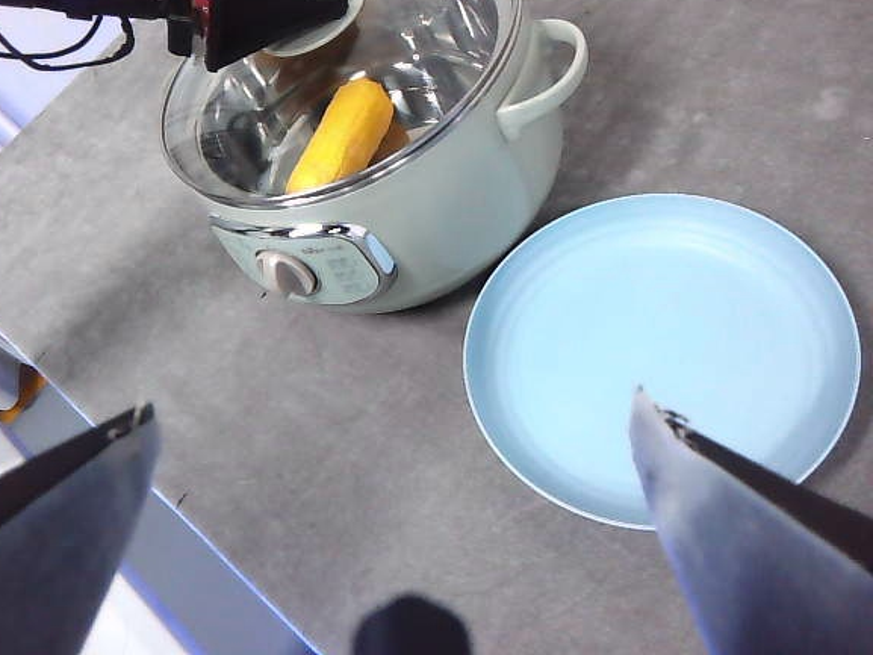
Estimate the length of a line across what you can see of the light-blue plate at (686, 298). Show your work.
Physical size ~ 19.9 cm
Edge pixels: (474, 411), (844, 297)
Size in pixels = sqrt((844 - 474)**2 + (411 - 297)**2) = 387 px
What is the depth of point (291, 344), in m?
0.490
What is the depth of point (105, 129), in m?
0.742
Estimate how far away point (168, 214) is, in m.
0.623
